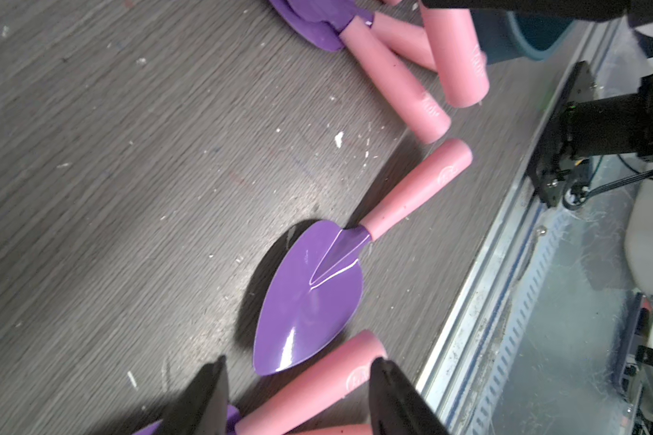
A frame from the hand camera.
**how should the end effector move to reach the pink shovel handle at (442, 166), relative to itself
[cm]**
right 11.1 cm, up 0.2 cm, forward 16.0 cm

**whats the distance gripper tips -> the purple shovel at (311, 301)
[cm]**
12.0 cm

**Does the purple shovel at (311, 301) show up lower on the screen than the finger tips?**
no

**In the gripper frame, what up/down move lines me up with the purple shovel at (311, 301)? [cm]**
down 6.5 cm

